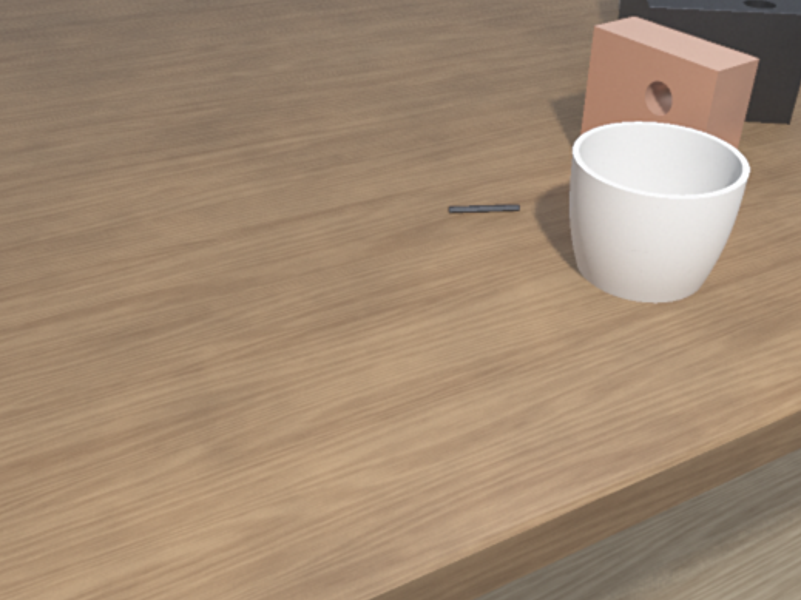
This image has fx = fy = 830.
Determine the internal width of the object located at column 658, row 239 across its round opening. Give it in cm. 7.6
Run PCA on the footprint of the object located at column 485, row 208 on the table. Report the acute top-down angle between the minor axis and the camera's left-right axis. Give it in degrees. 87
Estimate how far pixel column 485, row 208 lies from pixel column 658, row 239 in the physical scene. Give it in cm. 12.1
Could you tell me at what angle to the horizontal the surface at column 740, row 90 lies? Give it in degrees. 90
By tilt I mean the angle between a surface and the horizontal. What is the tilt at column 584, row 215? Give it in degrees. 85
